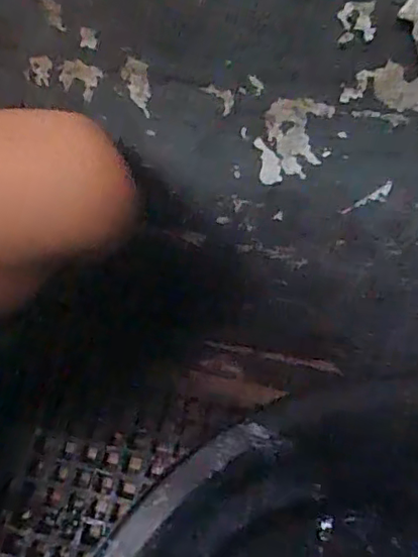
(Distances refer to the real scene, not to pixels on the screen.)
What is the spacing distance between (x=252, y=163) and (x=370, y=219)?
10.5cm

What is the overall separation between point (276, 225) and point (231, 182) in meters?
0.064

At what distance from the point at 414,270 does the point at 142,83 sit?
0.286 meters

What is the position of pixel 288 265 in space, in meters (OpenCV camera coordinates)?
(0.070, -0.013, 0.539)

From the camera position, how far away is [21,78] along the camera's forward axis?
0.378 meters

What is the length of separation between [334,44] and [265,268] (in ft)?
0.844

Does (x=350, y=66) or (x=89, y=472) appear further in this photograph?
(x=89, y=472)

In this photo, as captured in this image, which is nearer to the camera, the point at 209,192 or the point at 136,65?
the point at 136,65

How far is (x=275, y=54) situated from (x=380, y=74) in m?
0.060

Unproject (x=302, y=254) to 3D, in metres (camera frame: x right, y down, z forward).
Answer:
(0.080, -0.022, 0.519)

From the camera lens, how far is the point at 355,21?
306 mm

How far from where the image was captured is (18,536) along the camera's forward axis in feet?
1.924

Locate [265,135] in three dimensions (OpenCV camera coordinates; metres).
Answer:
(0.037, -0.098, 0.396)

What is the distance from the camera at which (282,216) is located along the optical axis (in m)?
0.473

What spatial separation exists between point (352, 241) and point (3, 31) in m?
0.310

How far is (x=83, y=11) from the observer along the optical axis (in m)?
0.324

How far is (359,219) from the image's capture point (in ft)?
1.514

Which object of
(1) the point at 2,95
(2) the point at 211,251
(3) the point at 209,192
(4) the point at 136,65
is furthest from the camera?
(2) the point at 211,251

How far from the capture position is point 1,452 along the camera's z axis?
0.643m

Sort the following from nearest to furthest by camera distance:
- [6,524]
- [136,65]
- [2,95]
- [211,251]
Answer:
1. [136,65]
2. [2,95]
3. [211,251]
4. [6,524]

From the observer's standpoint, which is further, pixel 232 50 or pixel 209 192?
pixel 209 192

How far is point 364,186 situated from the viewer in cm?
42.7

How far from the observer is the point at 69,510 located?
23.97 inches
